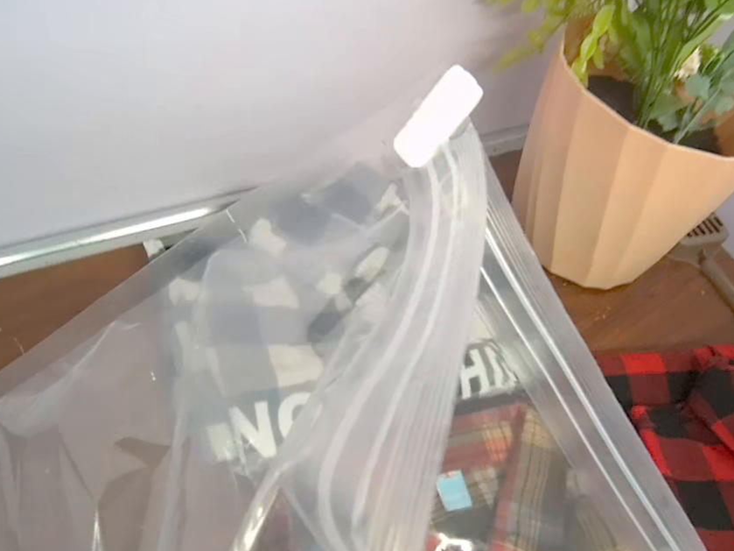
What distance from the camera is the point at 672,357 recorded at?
0.527 meters

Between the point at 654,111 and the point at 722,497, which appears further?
the point at 654,111

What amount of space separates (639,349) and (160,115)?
46.6 cm

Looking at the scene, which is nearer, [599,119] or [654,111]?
[599,119]

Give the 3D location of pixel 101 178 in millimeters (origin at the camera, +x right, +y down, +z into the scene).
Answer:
(-220, -75, 492)

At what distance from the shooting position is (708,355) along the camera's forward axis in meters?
0.526

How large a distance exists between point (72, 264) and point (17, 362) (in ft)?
0.294

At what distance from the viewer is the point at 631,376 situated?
19.77 inches

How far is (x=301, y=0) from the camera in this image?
0.464 metres

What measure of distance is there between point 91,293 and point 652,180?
457 mm

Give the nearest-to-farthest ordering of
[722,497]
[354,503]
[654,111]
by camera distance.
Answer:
[354,503] < [722,497] < [654,111]

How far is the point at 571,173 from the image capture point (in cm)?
49.5

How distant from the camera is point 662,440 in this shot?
46.6 centimetres

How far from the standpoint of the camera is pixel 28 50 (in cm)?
39.5

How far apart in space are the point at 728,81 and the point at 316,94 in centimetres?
35.0

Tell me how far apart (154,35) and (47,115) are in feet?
0.313

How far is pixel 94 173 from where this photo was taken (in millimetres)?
485

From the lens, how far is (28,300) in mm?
467

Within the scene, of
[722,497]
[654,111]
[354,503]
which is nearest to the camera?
[354,503]

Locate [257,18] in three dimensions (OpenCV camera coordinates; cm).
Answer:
(-8.5, -18.6, 45.8)

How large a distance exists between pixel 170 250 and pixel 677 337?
47.7 cm

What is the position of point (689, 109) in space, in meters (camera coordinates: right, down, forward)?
(0.276, -0.132, 0.494)
